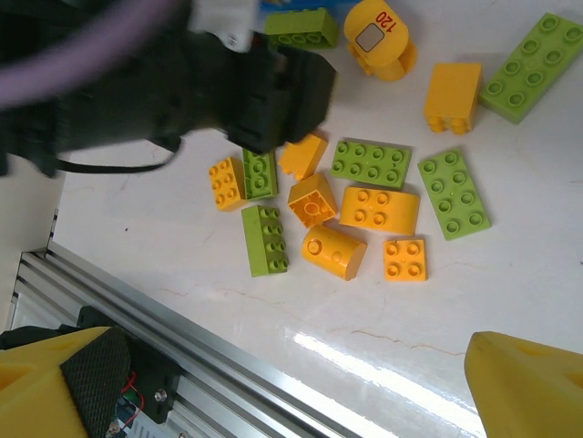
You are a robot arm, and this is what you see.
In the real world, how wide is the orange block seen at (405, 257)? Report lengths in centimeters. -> 3.1
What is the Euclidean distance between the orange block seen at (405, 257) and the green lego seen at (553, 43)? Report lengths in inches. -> 6.8
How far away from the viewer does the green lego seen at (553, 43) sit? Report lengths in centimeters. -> 23.2
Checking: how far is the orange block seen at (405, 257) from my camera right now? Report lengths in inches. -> 10.9
